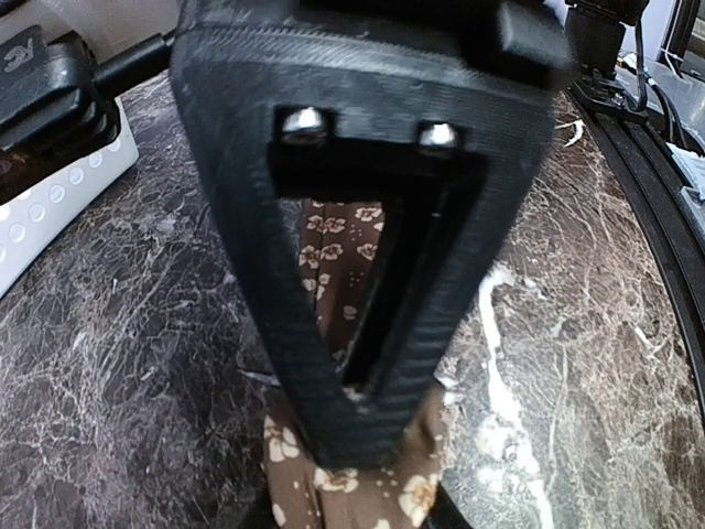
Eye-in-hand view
Input: How far off is pixel (153, 116) from whoever took this picture?
1) 13.8 cm
2) 25.0 cm
Output: 2
Input: distance camera pixel (30, 218)
1) 100.1 cm
2) 52.2 cm
3) 14.2 cm
4) 27.3 cm
Output: 3
Input: What's the depth to pixel (141, 71)?
1) 15.0 cm
2) 6.9 cm
Output: 2
Input: Calculate the distance from pixel (141, 71) to pixel (35, 171).
1) 28.1 cm
2) 7.3 cm
3) 3.7 cm
4) 14.3 cm
Output: 3
Input: i need the depth for pixel (308, 363)
1) 6.7 cm
2) 11.0 cm
Output: 1
Input: Pixel (35, 171) or pixel (201, 504): which one is farther away from the camera?
1) pixel (35, 171)
2) pixel (201, 504)
Output: 2
